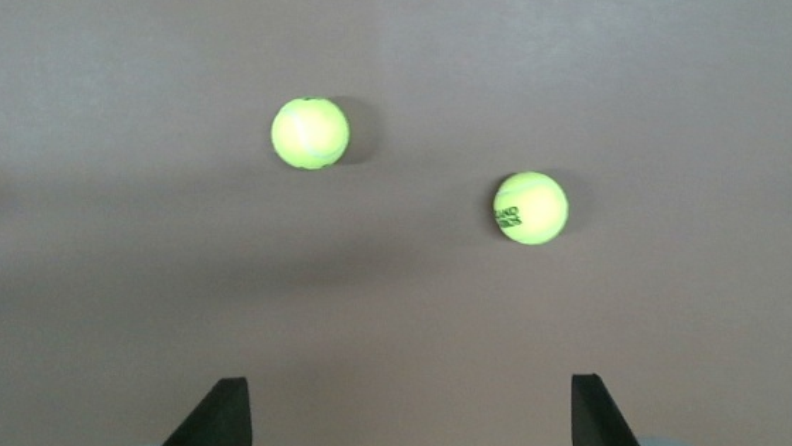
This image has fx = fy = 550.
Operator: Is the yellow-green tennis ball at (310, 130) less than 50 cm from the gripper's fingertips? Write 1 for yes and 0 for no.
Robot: 1
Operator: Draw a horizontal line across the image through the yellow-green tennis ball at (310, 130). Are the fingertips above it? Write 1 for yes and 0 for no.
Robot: 0
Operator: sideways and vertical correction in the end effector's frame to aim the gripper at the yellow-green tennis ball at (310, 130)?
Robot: left 10.5 cm and up 7.1 cm
